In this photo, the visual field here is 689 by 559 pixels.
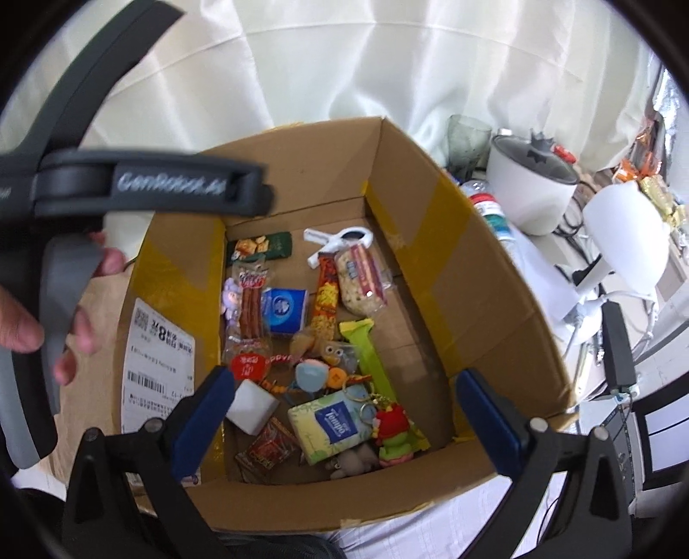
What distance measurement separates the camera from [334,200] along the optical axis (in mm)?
350

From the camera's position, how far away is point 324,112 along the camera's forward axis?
0.339 m

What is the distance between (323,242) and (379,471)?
283mm

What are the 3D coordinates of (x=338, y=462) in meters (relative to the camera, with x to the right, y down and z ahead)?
(-0.006, 0.148, 0.195)

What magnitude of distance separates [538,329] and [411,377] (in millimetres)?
158

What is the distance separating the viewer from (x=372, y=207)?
331 mm

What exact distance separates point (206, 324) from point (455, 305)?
228mm

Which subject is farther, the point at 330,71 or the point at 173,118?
the point at 330,71

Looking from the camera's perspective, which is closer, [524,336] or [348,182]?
[524,336]

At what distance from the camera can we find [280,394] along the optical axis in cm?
24.7

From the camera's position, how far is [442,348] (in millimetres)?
219

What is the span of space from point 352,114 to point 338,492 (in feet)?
1.494

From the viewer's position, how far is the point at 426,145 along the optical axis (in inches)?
14.81

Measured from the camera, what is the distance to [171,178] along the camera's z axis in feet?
0.231

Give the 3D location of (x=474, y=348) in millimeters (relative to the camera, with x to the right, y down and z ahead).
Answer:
(96, 42, 176)

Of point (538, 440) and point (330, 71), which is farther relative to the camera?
point (330, 71)

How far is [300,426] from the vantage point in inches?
7.77

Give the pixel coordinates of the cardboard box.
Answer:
[474, 258]
